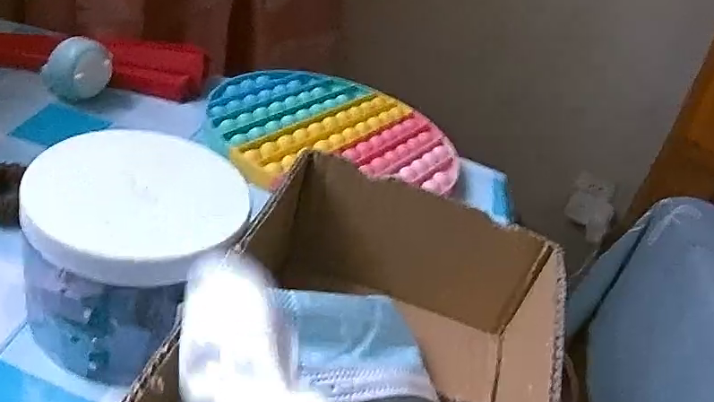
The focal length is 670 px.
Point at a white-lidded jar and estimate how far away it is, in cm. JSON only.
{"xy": [119, 213], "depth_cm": 25.1}
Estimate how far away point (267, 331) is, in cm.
15.5
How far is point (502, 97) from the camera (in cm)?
111.5
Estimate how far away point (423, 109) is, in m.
1.16
